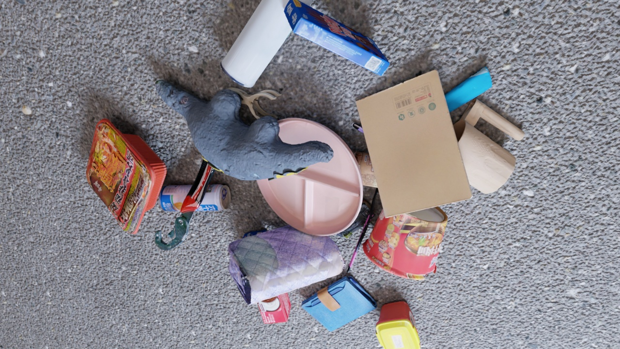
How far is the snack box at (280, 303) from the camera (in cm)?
94.8
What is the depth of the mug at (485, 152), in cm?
73.1
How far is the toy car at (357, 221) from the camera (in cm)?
85.5
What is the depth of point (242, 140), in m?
0.73
